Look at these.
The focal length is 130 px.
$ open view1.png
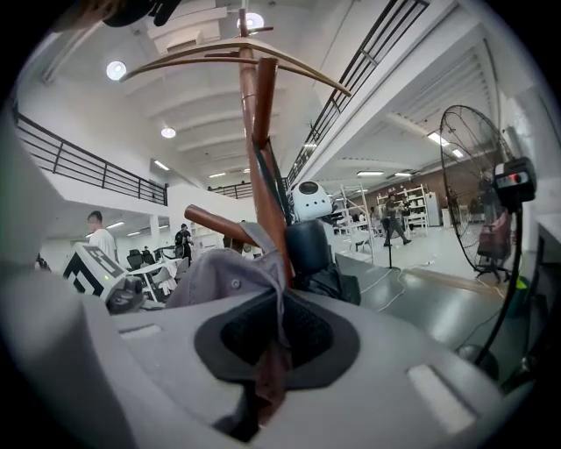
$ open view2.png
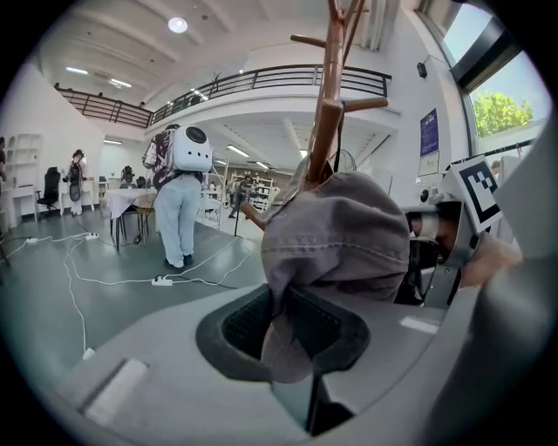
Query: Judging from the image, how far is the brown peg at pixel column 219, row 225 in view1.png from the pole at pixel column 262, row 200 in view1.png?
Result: Approximately 0.052 meters.
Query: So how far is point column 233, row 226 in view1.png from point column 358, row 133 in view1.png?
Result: Approximately 2.611 meters.
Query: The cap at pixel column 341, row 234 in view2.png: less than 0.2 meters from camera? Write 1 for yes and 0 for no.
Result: 1
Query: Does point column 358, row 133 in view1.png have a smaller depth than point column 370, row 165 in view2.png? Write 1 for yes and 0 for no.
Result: 1
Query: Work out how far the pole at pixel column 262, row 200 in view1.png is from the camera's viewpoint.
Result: Approximately 0.129 meters.
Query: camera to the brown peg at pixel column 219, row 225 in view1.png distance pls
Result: Approximately 0.130 meters.
